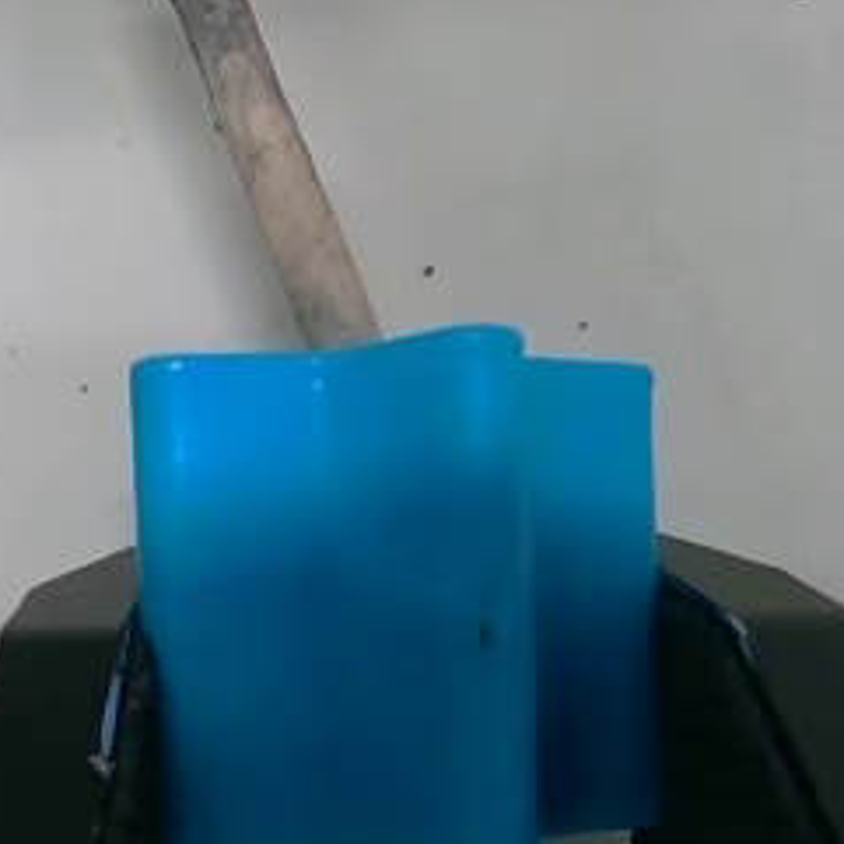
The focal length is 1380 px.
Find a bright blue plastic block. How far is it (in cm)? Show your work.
Position in the image: (390, 534)
Edges: (142, 607), (653, 595)
Size in the image = sqrt((653 - 142)^2 + (607 - 595)^2) = 511 px
Actual size ≈ 3.1 cm
Distance = focal length * actual size / size in the image = 1380 * 3.1 / 511 = 8.4 cm
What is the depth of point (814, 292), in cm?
10.9
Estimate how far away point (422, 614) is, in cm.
7.8
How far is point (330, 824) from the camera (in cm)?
7.9
